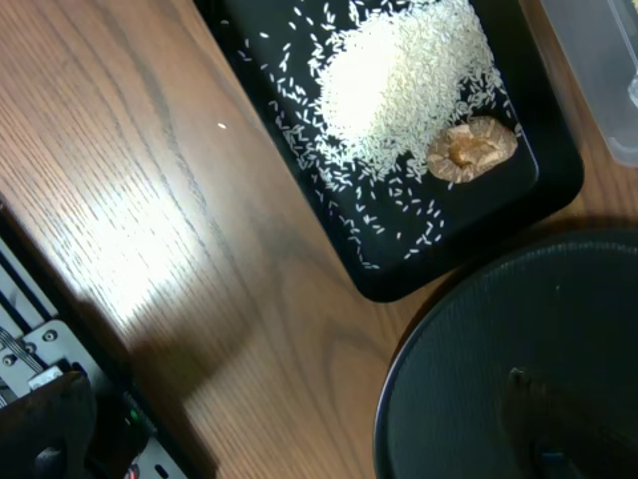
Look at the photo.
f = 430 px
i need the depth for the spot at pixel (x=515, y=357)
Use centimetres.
It's about 39.0 cm away.
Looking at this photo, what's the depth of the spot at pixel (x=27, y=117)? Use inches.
Approximately 12.2 in.
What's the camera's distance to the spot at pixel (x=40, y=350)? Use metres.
0.317 m from the camera.
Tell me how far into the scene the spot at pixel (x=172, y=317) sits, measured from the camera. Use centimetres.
Around 35.3 cm.
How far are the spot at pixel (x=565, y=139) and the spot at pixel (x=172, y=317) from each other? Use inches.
Looks like 13.1 in.
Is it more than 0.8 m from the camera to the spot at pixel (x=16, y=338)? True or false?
false
